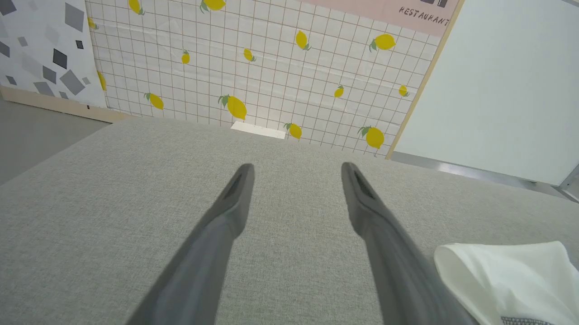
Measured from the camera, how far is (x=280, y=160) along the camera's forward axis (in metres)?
0.35

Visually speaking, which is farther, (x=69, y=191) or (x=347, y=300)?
(x=69, y=191)

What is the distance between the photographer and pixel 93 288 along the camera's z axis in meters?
0.16

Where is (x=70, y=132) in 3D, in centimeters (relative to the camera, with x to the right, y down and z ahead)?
(-88.4, -8.5, 87.7)

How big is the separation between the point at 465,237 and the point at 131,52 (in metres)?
1.08

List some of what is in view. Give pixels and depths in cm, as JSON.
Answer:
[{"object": "lemon-patterned wall", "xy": [272, 68], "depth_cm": 81.1}]

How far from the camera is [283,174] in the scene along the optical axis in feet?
1.05

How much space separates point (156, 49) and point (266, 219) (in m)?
0.85

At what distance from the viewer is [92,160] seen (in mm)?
279

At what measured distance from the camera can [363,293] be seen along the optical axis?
19.2cm

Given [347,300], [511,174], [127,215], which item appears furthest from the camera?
[511,174]

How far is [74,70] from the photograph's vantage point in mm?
860

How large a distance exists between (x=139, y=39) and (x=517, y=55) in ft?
4.92

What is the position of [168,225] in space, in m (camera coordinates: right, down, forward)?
(-0.116, 0.070, 0.215)

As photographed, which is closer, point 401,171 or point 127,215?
point 127,215

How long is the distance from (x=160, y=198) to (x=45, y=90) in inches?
46.43

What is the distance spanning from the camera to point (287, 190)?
0.955ft

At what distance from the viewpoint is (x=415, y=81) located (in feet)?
2.60
